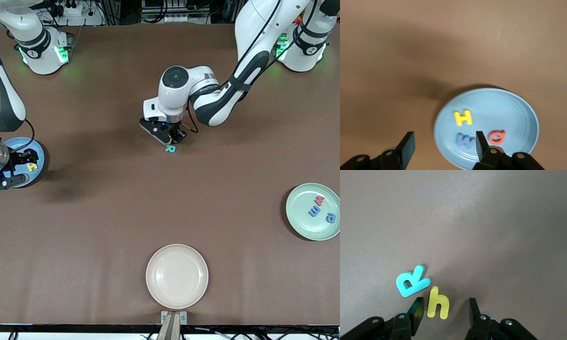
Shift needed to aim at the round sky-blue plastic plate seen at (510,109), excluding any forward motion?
That's 11.9 centimetres right and 0.2 centimetres up.
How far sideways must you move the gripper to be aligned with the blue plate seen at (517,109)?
13.2 centimetres right.
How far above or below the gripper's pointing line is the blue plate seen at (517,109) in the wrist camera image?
Go 0.3 centimetres up.
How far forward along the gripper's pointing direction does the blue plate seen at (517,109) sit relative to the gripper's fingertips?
Close to 9.5 centimetres.
